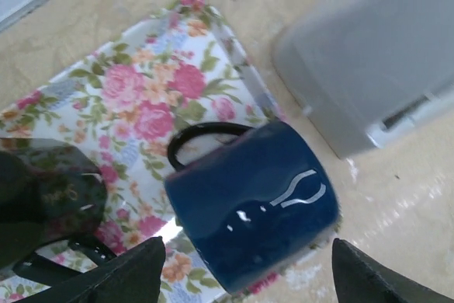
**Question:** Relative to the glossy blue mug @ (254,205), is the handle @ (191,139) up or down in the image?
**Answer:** up

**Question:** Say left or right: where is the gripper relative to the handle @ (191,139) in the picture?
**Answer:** right

